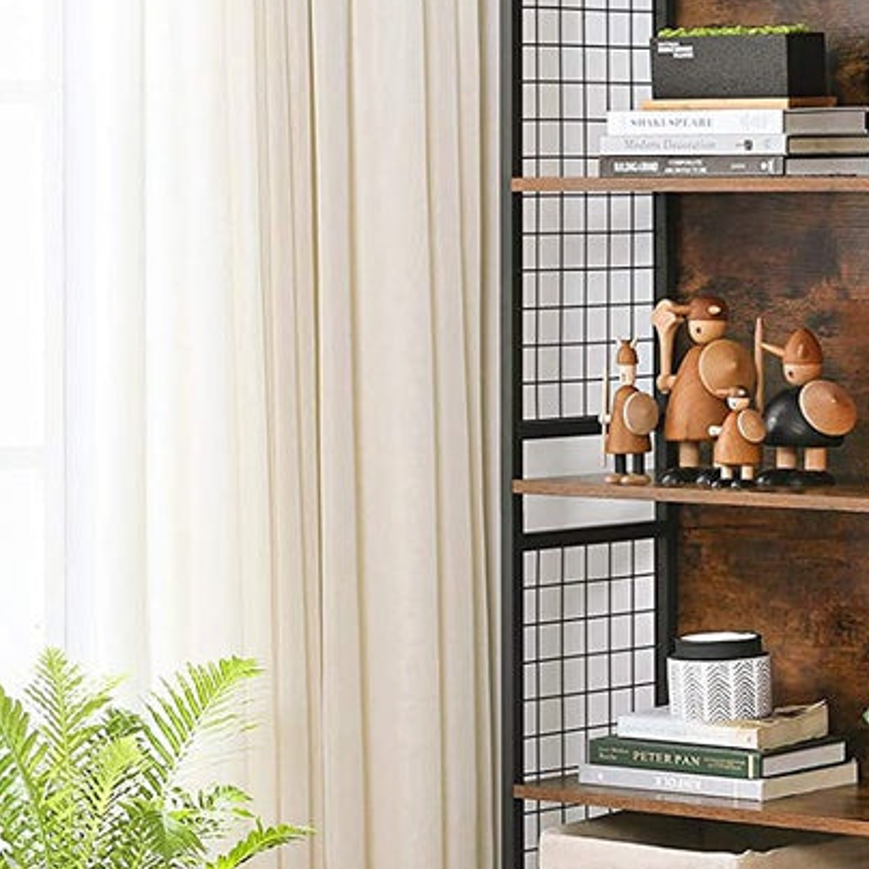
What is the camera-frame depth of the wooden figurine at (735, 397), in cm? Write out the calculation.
Edges: (729, 336), (738, 485)
Real size parallel to the image plane ≈ 18.9 cm
Size in the image = √((738 − 729)² + (485 − 336)²) = 149 px
Focal length ≈ 3250 px
Distance = focal length × real size ÷ size in the image = 3250 × 18.9 ÷ 149 = 412.2 cm
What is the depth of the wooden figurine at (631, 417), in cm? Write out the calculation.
Edges: (633, 341), (615, 477)
Real size parallel to the image plane ≈ 17.8 cm
Size in the image = √((633 − 615)² + (477 − 341)²) = 137 px
Distance = focal length × real size ÷ size in the image = 3250 × 17.8 ÷ 137 = 422.3 cm
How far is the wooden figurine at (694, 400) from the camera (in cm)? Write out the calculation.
Edges: (690, 298), (690, 482)
Real size parallel to the image plane ≈ 23.7 cm
Size in the image = 482 − 298 = 184 px
Distance = focal length × real size ÷ size in the image = 3250 × 23.7 ÷ 184 = 418.6 cm
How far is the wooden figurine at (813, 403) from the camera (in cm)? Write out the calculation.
Edges: (802, 327), (814, 478)
Real size parallel to the image plane ≈ 19.2 cm
Size in the image = √((814 − 802)² + (478 − 327)²) = 151 px
Distance = focal length × real size ÷ size in the image = 3250 × 19.2 ÷ 151 = 413.2 cm
